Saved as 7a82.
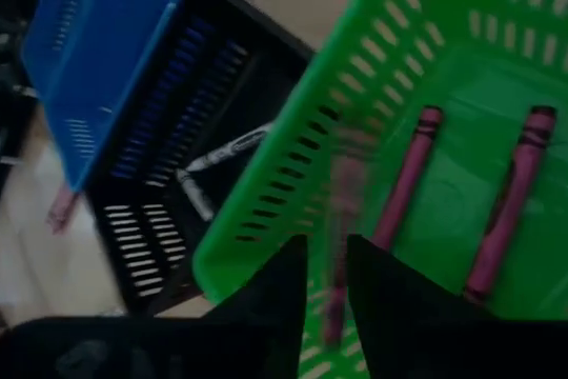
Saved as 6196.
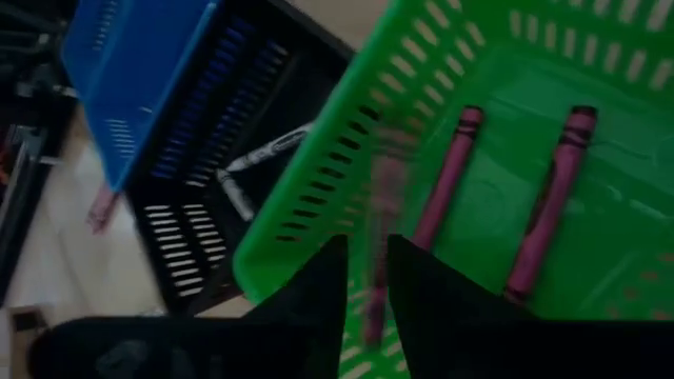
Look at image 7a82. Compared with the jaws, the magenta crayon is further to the right in the image.
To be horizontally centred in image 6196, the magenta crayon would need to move left.
